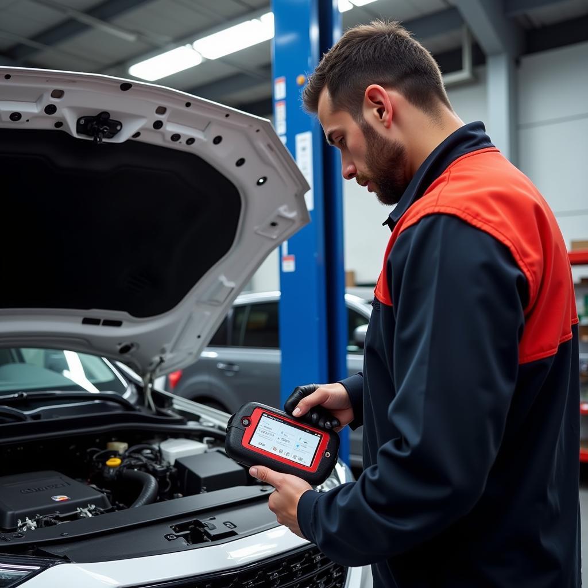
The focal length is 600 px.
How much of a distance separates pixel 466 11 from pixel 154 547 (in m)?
7.15

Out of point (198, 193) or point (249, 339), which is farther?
point (249, 339)

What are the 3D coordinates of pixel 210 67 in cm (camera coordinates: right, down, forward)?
(-135, -365, 959)

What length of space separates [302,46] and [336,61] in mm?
2231

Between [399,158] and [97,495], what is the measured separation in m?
1.36

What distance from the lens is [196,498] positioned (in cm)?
182

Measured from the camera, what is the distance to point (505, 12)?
24.7 feet

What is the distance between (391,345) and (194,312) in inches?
63.1

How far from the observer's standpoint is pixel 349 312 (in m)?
4.83

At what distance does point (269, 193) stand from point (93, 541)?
1258 mm

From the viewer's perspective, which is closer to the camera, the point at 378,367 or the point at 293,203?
the point at 378,367

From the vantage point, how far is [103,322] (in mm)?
2430

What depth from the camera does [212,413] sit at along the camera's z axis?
2764 mm

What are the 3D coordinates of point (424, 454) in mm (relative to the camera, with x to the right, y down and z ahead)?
(184, 227, 841)

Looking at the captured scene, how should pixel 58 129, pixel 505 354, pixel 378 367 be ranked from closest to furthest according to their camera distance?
pixel 505 354 → pixel 378 367 → pixel 58 129

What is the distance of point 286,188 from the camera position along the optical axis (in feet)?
7.02

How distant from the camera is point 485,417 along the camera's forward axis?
847 mm

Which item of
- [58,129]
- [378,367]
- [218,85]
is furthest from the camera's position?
[218,85]

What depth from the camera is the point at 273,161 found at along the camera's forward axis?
201 centimetres

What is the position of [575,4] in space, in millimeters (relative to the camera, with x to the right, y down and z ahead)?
(3597, -3700, 7621)

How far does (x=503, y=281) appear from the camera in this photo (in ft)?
2.81

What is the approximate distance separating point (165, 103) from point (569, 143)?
7785mm
